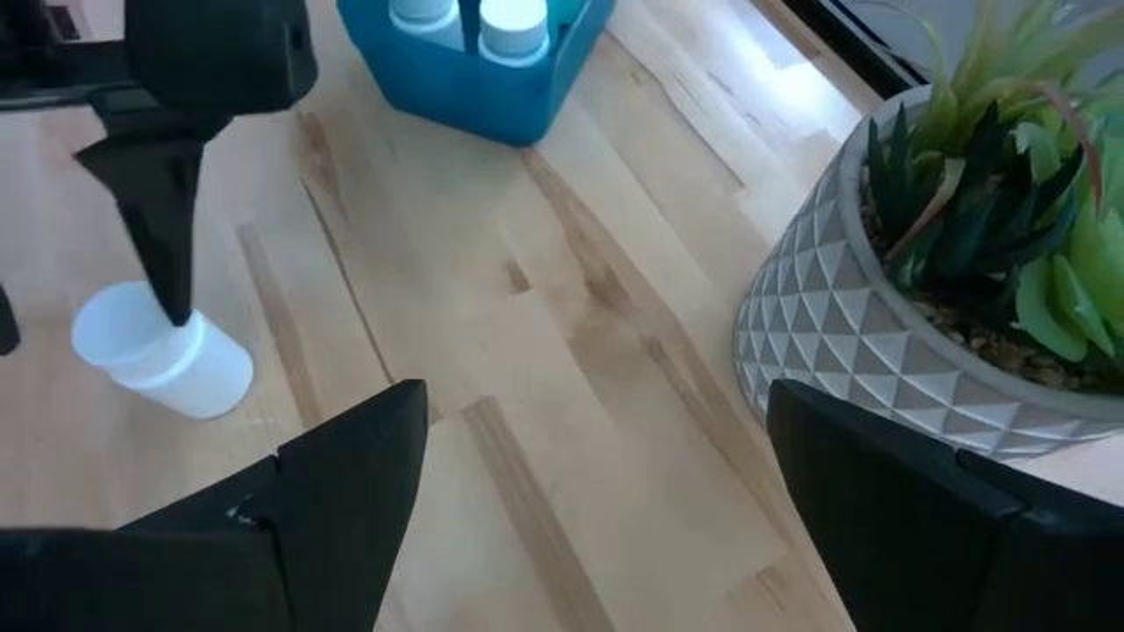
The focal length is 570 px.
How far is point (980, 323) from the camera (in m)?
0.168
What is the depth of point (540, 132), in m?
0.343
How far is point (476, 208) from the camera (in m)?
0.330
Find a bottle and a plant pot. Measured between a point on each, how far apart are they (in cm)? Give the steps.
Bottle: at (524, 37), depth: about 29.6 cm
Plant pot: at (833, 332), depth: about 19.8 cm
Difference across the image: about 18.8 cm
Depth difference = 29.6 - 19.8 = 9.8 cm
Distance = sqrt(difference across the image^2 + depth difference^2) = sqrt(18.8^2 + 9.8^2) = 21.2 cm
